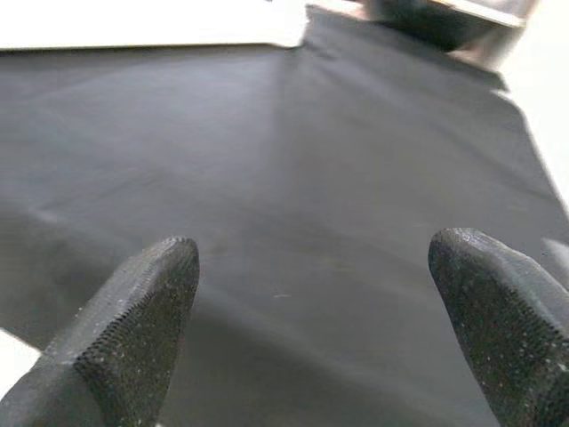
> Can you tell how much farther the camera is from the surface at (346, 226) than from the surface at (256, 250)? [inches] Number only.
1.4
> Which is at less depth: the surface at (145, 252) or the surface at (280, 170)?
surface at (145, 252)
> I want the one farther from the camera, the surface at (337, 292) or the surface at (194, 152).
surface at (194, 152)
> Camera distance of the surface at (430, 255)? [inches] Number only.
4.0
